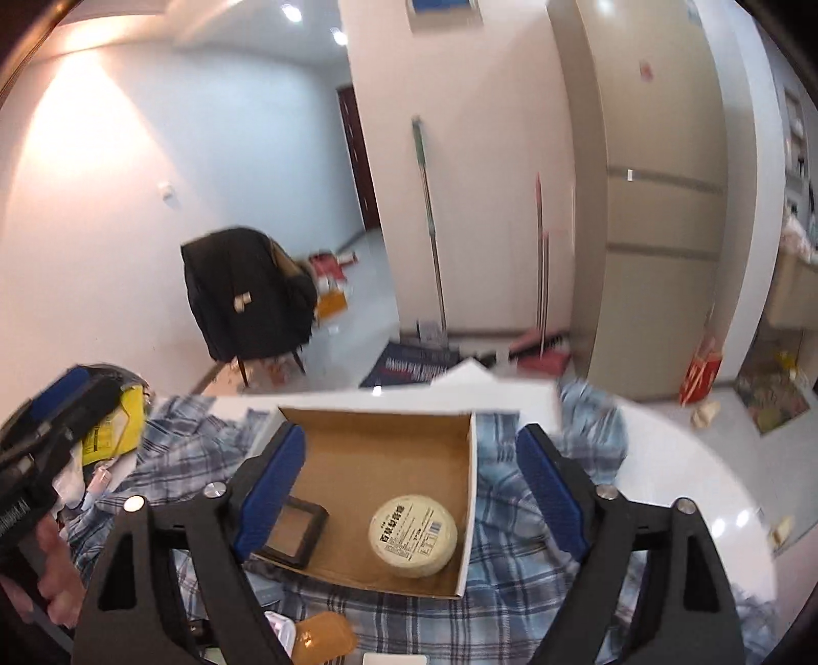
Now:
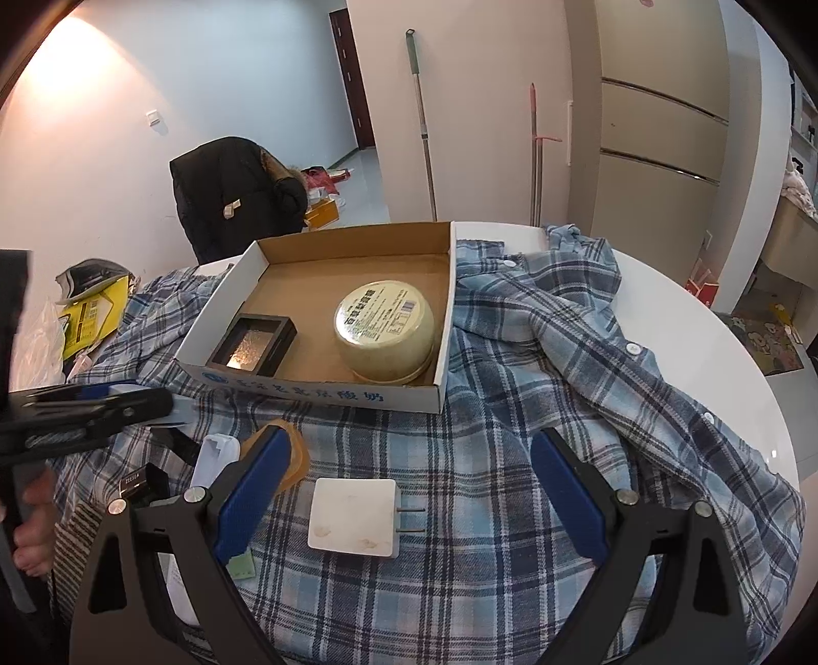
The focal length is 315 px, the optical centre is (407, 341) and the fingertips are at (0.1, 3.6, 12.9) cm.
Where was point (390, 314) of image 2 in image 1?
[420, 534]
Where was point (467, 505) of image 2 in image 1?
out of view
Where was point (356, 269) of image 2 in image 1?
[382, 450]
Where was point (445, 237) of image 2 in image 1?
[465, 427]
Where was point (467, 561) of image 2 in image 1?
out of view
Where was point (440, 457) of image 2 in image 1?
[460, 634]
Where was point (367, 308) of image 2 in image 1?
[399, 525]
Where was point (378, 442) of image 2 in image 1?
[410, 624]
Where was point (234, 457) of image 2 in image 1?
[292, 638]
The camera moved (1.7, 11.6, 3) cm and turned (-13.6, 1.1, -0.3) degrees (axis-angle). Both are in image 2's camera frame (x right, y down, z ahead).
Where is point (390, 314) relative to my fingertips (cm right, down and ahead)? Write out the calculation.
In image 1: (420, 534)
Lens distortion: too large to triangulate
Depth ≈ 21.3 cm
Right of the camera = (x − centre x) × depth / focal length = (390 − 407) × 21.3 / 315 = -1.1 cm
Down from the camera = (y − centre y) × depth / focal length = (314 − 341) × 21.3 / 315 = -1.8 cm
From the fingertips = (right, down, depth) − fingertips = (-1.1, -1.8, 21.3) − (0.1, 3.6, 12.9) = (-1.2, -5.4, 8.4) cm
Is that point where the fingertips would close? no
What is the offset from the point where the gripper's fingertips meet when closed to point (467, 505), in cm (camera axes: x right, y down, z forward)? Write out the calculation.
In image 1: out of view, so can't triangulate
Depth ≈ 16.3 cm
Right of the camera ≈ 3.5 cm
Down from the camera ≈ 9.5 cm
From the fingertips = (right, down, depth) − fingertips = (3.5, 9.5, 16.3) − (0.1, 3.6, 12.9) = (3.4, 5.9, 3.4) cm
Is that point where the fingertips would close? no
